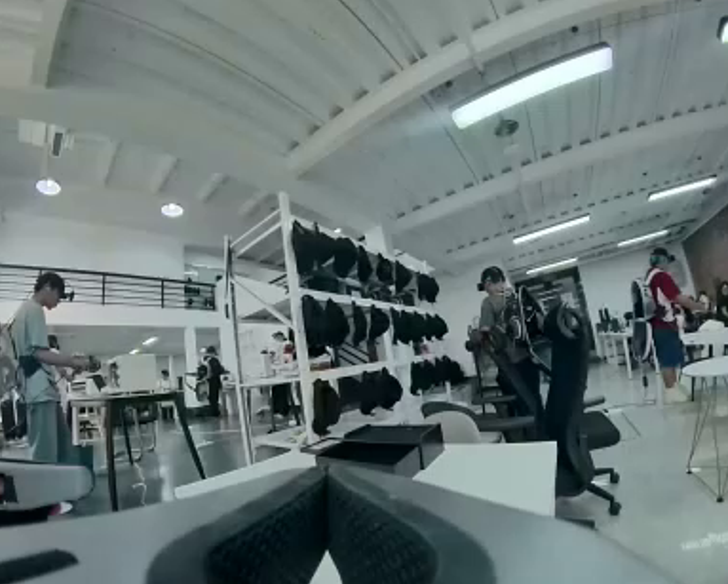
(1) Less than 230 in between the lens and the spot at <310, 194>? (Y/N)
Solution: Y.
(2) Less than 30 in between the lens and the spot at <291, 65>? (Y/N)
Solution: N.
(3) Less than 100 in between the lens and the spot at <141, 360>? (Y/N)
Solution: Y.
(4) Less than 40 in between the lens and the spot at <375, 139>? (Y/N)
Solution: N.
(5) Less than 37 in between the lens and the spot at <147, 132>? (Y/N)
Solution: N.
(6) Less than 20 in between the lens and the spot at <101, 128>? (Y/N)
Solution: N.
